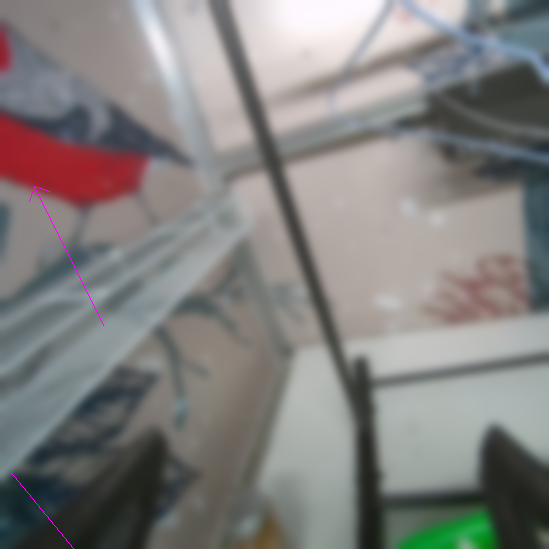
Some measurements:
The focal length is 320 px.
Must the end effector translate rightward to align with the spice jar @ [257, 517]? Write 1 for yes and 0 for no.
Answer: 0
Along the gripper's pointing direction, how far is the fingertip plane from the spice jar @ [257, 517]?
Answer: 11.8 cm more.
